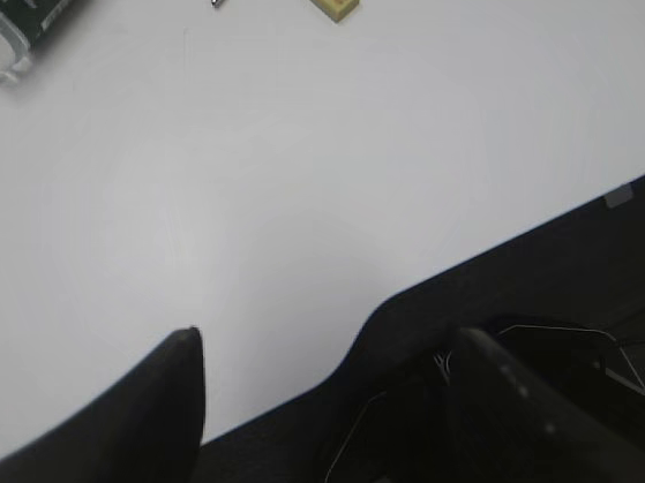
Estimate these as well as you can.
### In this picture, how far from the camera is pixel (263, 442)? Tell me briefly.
Roughly 97.7cm.

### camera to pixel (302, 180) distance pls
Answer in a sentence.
It's roughly 32.2cm from the lens.

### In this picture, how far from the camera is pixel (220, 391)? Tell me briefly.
Roughly 29.4cm from the viewpoint.

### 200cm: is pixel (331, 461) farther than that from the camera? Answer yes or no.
no

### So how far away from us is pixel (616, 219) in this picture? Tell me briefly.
Depth: 110.7cm.

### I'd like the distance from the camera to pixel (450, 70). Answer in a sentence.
It's roughly 34.4cm from the lens.

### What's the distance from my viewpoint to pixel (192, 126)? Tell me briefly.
Approximately 32.5cm.

